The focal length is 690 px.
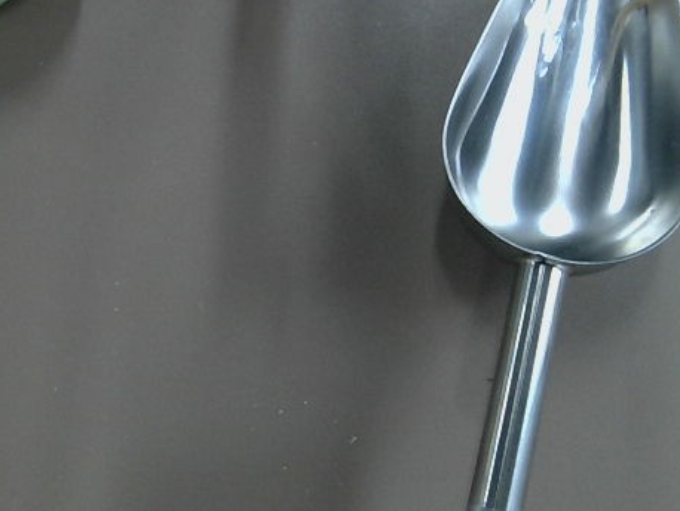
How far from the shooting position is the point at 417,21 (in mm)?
324

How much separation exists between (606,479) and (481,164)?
140 mm

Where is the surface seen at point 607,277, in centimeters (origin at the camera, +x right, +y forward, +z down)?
(11.5, 30.0, 0.9)

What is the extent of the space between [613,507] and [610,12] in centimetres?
21.1

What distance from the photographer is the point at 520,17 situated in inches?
11.70

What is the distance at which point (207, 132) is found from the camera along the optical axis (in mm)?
320

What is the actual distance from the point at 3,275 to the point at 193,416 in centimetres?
11.2

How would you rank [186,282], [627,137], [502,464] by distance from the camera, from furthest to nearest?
[186,282]
[627,137]
[502,464]

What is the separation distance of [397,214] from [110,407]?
155 mm

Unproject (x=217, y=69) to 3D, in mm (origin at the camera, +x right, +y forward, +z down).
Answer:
(-58, 325, -89)

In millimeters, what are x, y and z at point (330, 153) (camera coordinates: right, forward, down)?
(-5, 316, -47)

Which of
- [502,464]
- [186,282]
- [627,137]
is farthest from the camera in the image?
[186,282]

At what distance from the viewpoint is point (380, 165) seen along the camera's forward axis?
31.4cm

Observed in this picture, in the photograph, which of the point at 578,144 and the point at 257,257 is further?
the point at 257,257

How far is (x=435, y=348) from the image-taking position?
0.301 metres

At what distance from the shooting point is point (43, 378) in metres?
0.307

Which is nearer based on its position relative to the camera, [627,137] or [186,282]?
[627,137]

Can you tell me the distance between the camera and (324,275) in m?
0.308

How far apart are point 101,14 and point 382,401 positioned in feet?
0.750

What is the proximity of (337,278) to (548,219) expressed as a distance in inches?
3.67

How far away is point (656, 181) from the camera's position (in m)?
0.275

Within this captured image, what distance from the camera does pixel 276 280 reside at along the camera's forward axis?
0.309m

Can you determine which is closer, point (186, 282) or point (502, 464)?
point (502, 464)
